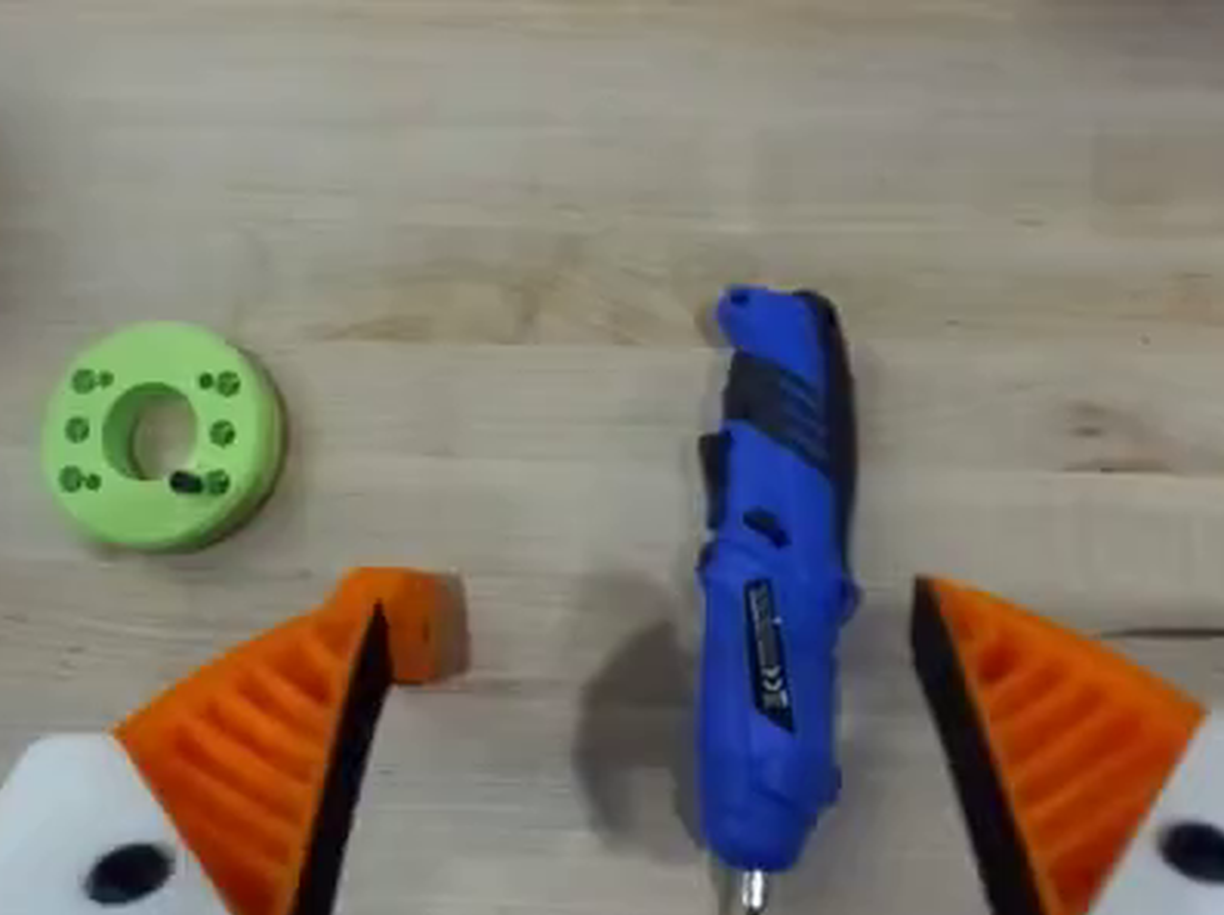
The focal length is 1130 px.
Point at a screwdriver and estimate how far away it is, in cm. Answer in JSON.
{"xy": [781, 451], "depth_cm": 38.6}
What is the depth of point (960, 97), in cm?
43.7
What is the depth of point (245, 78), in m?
0.463
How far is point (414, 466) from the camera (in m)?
0.435
